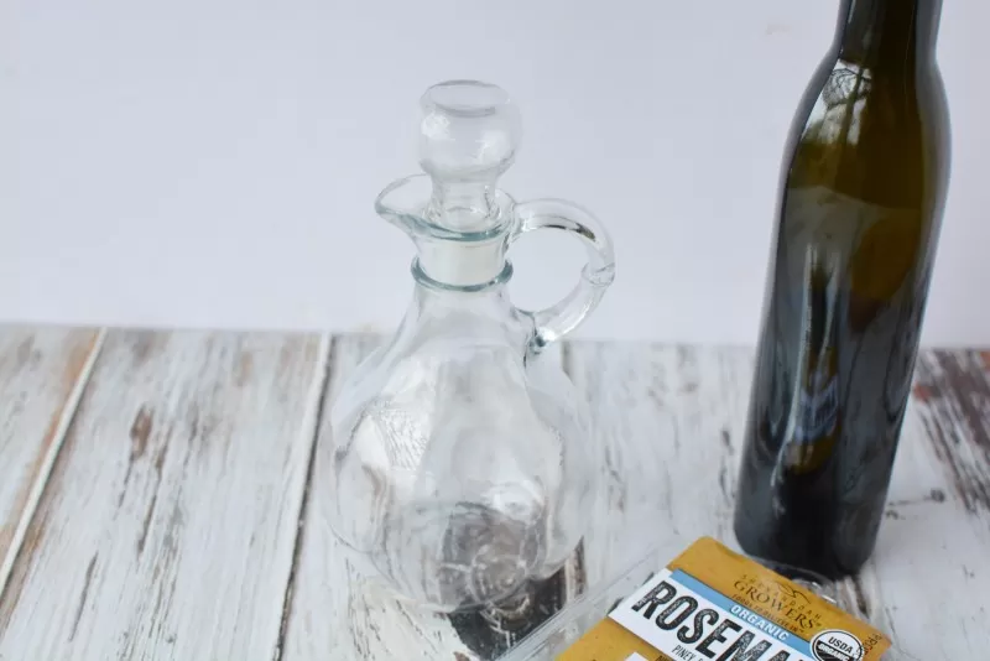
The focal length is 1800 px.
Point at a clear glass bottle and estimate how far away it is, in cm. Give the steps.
Pixel: (468, 381)
Edge pixels: (453, 608), (486, 84)
Span in the image = sqrt((486 - 453)^2 + (608 - 84)^2) = 525 px
Real span ≈ 17.6 cm
Distance from the camera = focal length * real span / span in the image = 1800 * 17.6 / 525 = 60.3 cm
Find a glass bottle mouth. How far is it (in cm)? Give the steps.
Pixel: (430, 225)
Edge pixels: (375, 201), (512, 227)
Span in the image = sqrt((512 - 375)^2 + (227 - 201)^2) = 139 px
Real span ≈ 4.4 cm
Distance from the camera = focal length * real span / span in the image = 1800 * 4.4 / 139 = 57.0 cm
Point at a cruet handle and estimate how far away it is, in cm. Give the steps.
Pixel: (589, 274)
Edge pixels: (566, 202), (572, 329)
Span in the image = sqrt((572 - 566)^2 + (329 - 202)^2) = 127 px
Real span ≈ 4.2 cm
Distance from the camera = focal length * real span / span in the image = 1800 * 4.2 / 127 = 59.5 cm
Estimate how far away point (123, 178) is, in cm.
75.1
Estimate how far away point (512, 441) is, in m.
0.607
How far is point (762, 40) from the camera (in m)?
0.701
